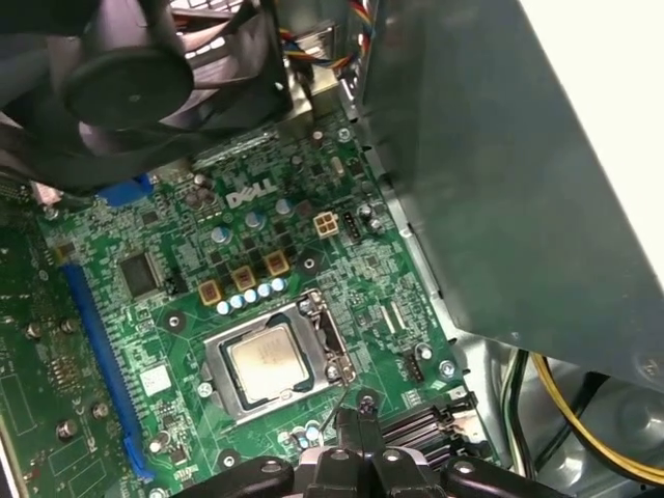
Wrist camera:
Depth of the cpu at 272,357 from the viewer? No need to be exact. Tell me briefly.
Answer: I'd estimate 0.20 m.
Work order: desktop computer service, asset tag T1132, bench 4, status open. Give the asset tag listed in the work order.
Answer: T1132
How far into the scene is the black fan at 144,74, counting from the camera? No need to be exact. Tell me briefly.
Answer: 0.11 m or so.
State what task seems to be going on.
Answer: A gripper seems to be working on the processor socket of a desktop computer, perhaps to fit or remove the chip.
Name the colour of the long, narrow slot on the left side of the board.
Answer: Blue
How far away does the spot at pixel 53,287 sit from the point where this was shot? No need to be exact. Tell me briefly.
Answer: Depth: 0.19 m.
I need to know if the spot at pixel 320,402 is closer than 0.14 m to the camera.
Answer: No
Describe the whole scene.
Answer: The inside of a desktop computer is seen from above, with a green Dell motherboard holding a processor in a metal frame. A black fan sits at the upper left, a large grey metal panel is on the right, and loose cables lie at the lower right. A dark gripper reaches in from the bottom edge.
